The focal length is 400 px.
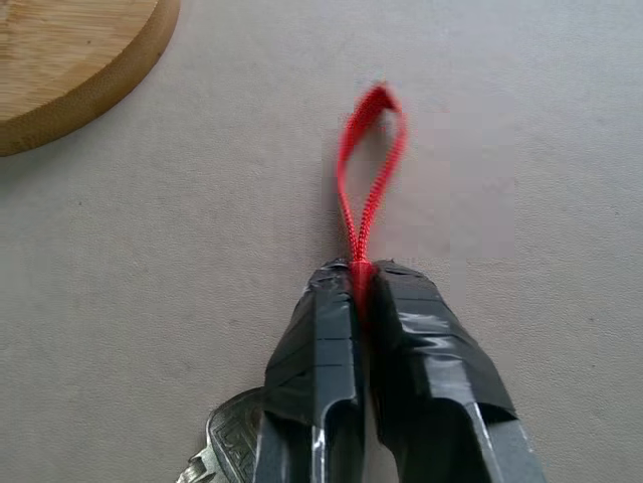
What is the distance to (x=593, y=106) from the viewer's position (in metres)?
0.13

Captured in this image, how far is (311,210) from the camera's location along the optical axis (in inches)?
4.49

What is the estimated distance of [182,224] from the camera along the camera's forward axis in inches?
4.51

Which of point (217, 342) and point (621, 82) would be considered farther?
point (621, 82)

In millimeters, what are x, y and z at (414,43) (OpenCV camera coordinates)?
(35, -70, 139)

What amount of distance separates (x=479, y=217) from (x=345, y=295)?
58 millimetres

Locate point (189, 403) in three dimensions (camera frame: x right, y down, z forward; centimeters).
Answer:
(-3.0, 3.9, 9.5)

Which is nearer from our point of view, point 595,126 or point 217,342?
point 217,342

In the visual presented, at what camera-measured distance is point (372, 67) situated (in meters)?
0.14

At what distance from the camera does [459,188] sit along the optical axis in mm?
115

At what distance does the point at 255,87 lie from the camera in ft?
0.44

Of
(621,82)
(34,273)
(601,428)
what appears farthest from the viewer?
(621,82)

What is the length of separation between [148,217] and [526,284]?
10.7 centimetres

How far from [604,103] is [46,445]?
186 mm

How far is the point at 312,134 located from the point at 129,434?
95mm

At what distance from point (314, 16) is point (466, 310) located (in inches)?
4.61

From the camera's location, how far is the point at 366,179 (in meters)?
0.12

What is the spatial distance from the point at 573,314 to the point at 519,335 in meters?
0.02

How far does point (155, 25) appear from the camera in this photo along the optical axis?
0.14 metres

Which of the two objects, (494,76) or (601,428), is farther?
(494,76)

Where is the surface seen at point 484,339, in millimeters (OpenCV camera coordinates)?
(42, 24, 98)

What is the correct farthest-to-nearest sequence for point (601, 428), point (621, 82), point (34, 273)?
point (621, 82) > point (34, 273) > point (601, 428)

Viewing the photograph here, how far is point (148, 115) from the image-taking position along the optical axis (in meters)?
0.13
